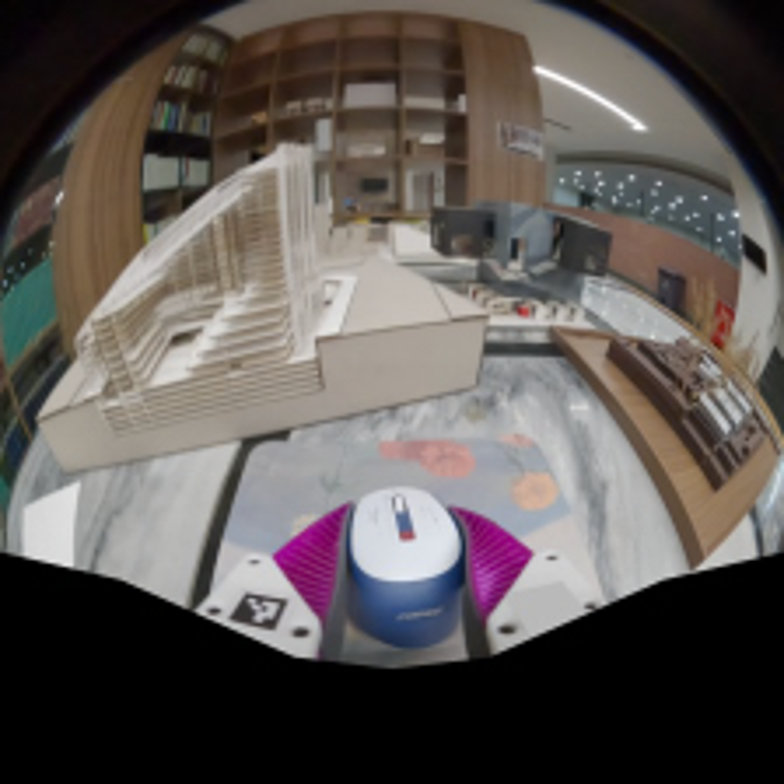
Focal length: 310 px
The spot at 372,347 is 7.0 cm above the table.
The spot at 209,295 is 11.0 cm above the table.
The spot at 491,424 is 0.0 cm above the table.
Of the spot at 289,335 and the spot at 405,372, the spot at 289,335 is higher.
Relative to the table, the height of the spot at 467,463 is 0.0 cm.
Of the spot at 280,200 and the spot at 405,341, the spot at 280,200 is higher.
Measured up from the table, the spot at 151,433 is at 2.9 cm.
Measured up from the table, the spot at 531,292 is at 5.2 cm.
